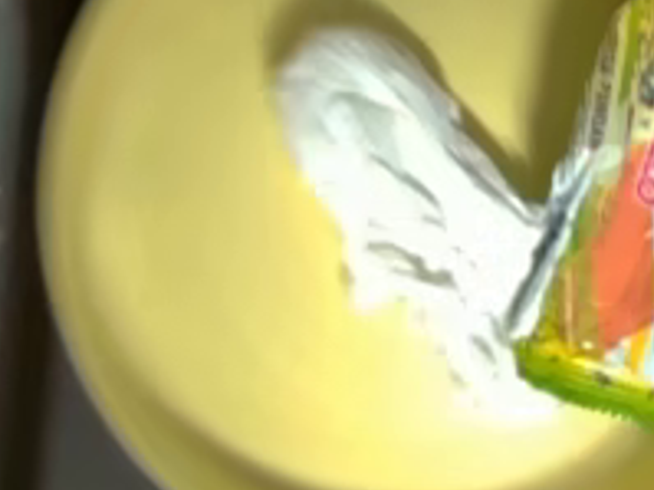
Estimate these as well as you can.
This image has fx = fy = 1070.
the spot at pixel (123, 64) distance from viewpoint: 240 millimetres
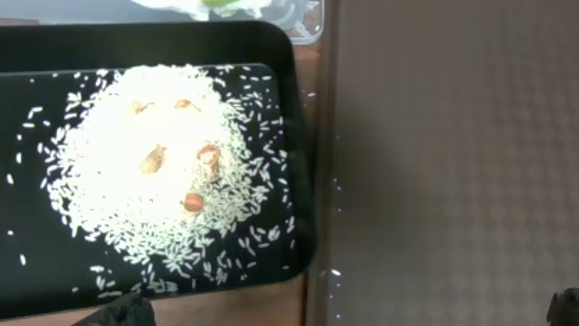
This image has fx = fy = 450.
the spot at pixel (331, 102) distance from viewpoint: 353 millimetres
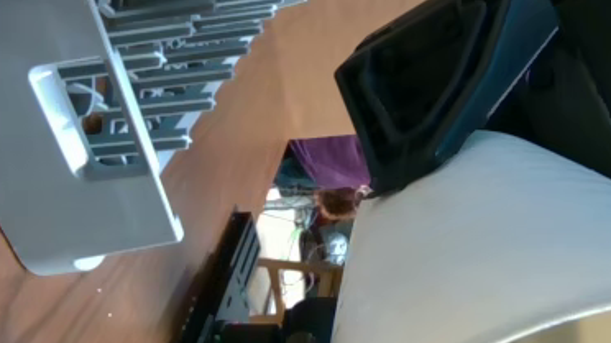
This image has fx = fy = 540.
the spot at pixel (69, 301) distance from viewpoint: 355 millimetres
